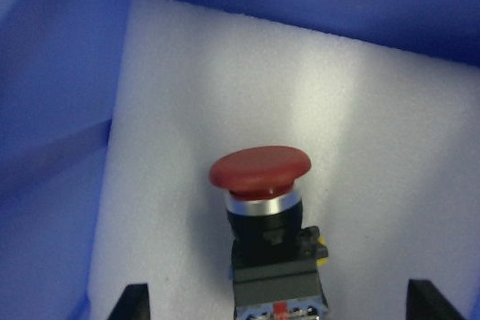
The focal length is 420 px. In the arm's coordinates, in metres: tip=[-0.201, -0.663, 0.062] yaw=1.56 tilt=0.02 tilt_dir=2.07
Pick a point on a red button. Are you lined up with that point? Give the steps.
Red button: pixel (260, 172)
Spot straight below the gripper: (275, 292)
Error right in the image ≈ -0.004 m
Error up in the image ≈ 0.046 m
Image right, in the arm's axes = (cos(yaw), sin(yaw)) = (cos(1.56), sin(1.56)) = (0.011, 1.000)
Image up, in the arm's axes = (-sin(yaw), cos(yaw)) = (-1.000, 0.011)
Move = error right · image right + error up · image up = -0.004 · (0.011, 1.000) + 0.046 · (-1.000, 0.011) = (-0.046, -0.003) m
New position = tip + move = (-0.201, -0.663) + (-0.046, -0.003) = (-0.247, -0.666) m
Length of the move = √((-0.046)² + (-0.003)²) = 0.046 m
Lined up (within 0.02 m)? 0.046 ≥ 0.02, so no
